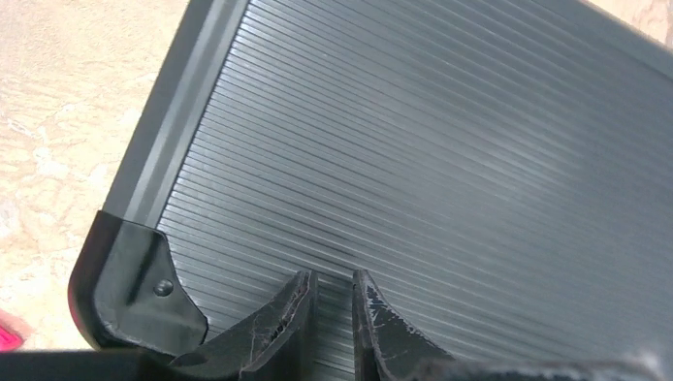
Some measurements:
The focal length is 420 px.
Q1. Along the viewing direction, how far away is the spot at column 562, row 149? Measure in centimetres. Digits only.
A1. 17

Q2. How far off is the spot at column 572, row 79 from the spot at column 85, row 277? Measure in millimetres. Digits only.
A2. 203

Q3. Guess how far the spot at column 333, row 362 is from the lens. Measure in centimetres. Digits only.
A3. 15

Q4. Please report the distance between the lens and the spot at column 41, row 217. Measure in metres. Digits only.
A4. 0.23

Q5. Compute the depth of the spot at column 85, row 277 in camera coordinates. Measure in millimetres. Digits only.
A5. 141

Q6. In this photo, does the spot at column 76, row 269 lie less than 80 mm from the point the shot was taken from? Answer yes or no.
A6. No.

